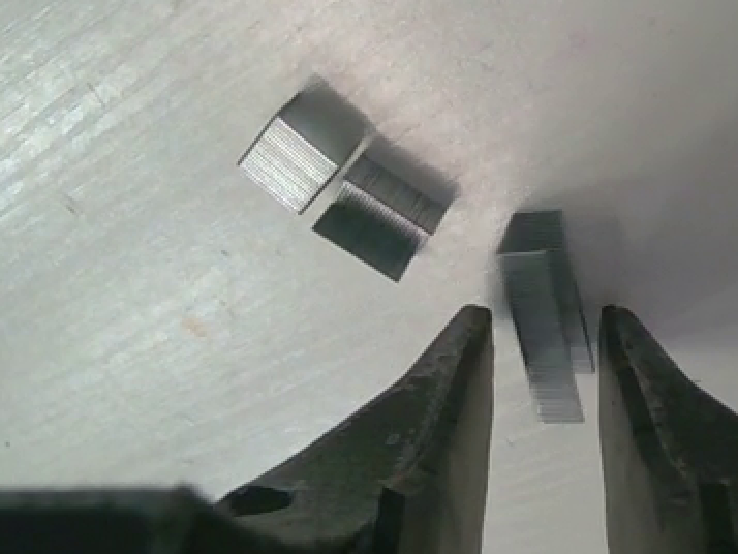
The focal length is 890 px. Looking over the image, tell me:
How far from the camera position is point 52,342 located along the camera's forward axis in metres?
0.20

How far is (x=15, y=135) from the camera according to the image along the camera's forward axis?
0.17 meters

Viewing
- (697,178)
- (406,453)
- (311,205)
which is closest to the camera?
(406,453)

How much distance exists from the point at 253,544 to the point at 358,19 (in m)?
0.10

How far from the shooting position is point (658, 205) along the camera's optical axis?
0.426 feet

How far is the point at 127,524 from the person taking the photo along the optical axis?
0.119 feet

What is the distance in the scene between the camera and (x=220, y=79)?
0.15 m

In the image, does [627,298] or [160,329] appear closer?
[627,298]

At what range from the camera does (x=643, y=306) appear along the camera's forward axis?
0.14 meters

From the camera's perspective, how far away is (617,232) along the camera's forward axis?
135 millimetres

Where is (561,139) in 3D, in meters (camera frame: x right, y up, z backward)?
(0.029, 0.021, -0.129)

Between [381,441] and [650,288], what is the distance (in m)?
0.07

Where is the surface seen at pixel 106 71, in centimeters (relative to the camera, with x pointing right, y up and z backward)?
(-4.1, 3.4, -15.3)

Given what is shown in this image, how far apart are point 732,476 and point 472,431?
45mm

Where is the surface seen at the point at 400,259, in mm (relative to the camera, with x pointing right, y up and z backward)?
(6, 3, -149)

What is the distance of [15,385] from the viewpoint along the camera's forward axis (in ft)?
0.70

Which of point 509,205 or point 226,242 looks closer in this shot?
point 509,205

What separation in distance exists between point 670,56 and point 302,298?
0.08 meters

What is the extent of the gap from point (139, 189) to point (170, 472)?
0.07 m

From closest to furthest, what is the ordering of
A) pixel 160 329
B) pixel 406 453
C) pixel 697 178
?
1. pixel 406 453
2. pixel 697 178
3. pixel 160 329

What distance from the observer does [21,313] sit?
0.646 ft

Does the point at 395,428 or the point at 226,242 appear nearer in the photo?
the point at 395,428

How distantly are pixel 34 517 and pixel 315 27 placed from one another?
0.352ft
